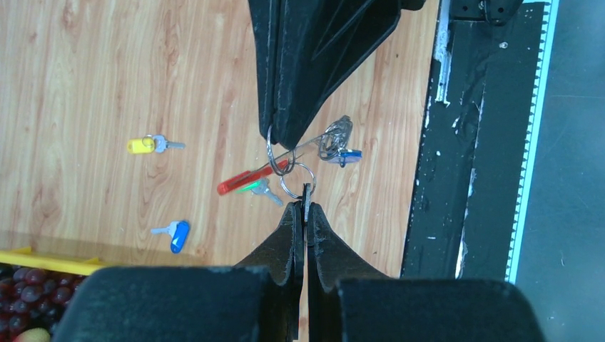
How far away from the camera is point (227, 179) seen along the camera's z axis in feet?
1.427

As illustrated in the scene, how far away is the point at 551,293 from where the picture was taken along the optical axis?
0.360 meters

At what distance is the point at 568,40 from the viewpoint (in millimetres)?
358

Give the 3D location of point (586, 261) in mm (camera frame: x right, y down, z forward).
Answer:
(323, 101, 354)

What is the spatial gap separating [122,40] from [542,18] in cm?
57.1

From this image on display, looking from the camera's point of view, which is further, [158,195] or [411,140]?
[158,195]

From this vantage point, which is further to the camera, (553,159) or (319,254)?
(553,159)

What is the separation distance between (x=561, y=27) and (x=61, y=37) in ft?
2.310

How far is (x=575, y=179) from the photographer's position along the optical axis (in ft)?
1.169

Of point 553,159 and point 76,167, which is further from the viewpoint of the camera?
point 76,167

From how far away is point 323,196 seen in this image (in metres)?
0.412

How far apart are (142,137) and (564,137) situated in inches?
22.02

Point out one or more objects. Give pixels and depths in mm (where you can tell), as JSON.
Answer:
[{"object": "thin black key", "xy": [307, 194], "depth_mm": 145}, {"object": "blue key", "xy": [347, 154]}, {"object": "yellow key", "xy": [148, 144], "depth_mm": 450}, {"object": "green key", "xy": [260, 189], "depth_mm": 424}, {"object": "black base rail", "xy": [486, 142], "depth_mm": 373}]

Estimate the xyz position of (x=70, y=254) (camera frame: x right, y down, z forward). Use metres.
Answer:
(-0.373, 0.127, 0.480)

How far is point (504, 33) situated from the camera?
14.50 inches

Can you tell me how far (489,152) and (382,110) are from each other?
5.47 inches

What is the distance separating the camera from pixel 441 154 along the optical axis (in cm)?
38.4

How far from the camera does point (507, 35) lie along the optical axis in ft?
1.207
